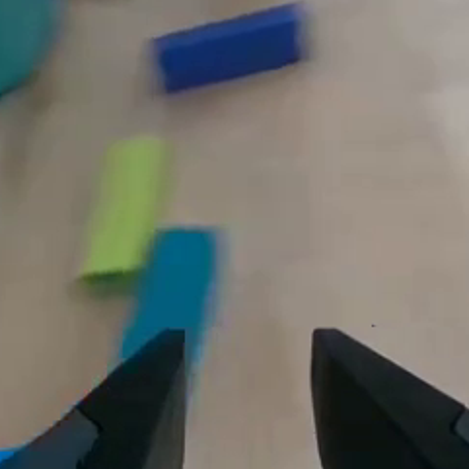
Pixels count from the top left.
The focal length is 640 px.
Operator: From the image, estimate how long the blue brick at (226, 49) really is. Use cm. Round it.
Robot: roughly 7 cm
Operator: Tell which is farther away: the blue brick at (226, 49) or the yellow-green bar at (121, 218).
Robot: the blue brick
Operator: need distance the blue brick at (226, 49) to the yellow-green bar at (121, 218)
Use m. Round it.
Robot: roughly 0.11 m
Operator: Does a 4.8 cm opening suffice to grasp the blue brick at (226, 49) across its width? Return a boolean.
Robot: true
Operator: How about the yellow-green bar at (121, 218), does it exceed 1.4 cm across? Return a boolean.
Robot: true
